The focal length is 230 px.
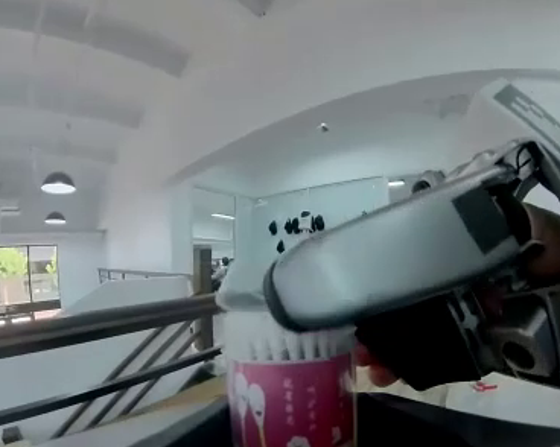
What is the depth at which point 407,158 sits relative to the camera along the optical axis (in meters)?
2.927

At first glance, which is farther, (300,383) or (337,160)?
(337,160)

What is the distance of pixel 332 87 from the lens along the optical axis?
4.683 ft

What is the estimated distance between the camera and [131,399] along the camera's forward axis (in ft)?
4.726

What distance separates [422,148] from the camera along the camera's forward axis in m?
2.814

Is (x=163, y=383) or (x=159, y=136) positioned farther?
(x=159, y=136)

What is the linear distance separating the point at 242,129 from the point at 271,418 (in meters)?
2.061

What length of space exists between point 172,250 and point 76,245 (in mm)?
4682

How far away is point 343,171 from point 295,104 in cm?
206.0

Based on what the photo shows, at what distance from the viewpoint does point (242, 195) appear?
14.370 feet

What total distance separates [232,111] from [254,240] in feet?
8.955

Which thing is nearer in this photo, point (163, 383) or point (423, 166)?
point (163, 383)

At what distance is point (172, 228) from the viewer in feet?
10.417

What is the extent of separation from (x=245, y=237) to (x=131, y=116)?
9.837ft

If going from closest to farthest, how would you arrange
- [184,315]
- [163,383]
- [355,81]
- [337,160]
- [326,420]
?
[326,420] → [184,315] → [355,81] → [163,383] → [337,160]

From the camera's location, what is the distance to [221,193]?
165.20 inches

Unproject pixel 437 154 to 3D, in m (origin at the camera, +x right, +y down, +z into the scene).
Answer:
(2.005, -0.999, 2.703)

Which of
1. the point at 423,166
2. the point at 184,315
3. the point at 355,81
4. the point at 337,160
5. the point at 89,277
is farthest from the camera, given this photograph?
the point at 89,277

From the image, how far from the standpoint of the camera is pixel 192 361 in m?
0.711

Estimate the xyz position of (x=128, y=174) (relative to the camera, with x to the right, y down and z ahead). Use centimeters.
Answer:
(-271.2, -100.8, 389.5)

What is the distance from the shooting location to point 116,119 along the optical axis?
11.368 feet

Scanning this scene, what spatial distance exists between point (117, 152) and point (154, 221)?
2.419m

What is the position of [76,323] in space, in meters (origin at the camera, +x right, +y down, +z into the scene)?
(-0.537, 0.223, 0.451)
